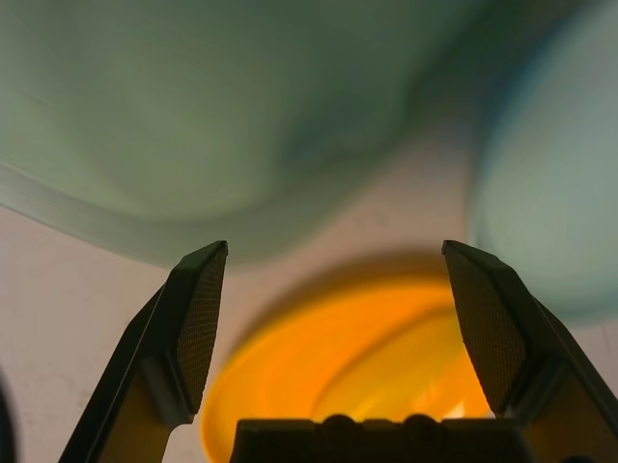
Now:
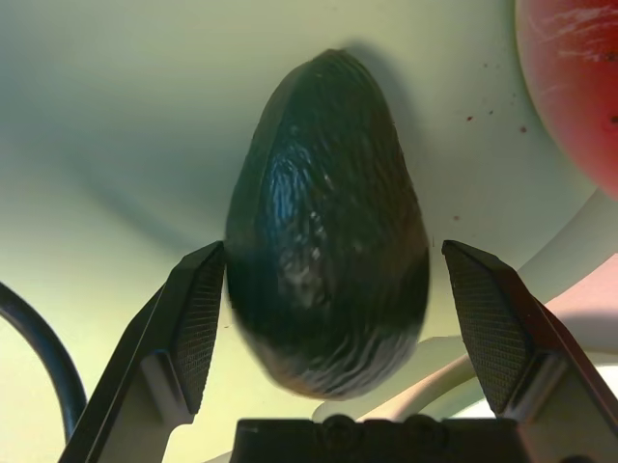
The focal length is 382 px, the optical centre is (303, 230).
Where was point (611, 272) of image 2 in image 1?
out of view
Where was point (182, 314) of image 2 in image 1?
on the gripper
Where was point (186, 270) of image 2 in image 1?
on the gripper
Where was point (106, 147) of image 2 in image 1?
out of view
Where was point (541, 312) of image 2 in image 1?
on the gripper
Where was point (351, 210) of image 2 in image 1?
out of view
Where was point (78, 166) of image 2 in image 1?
out of view
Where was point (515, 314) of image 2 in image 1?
on the gripper
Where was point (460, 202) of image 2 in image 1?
out of view
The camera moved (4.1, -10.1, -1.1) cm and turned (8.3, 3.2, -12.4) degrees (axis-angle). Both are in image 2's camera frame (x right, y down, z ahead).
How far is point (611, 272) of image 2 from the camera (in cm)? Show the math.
In image 1: out of view, so can't triangulate
Depth by eye ~ 17.3 cm
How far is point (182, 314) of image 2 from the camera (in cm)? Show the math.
In image 1: it moves with the camera, so can't triangulate
Depth by eye ~ 8.6 cm
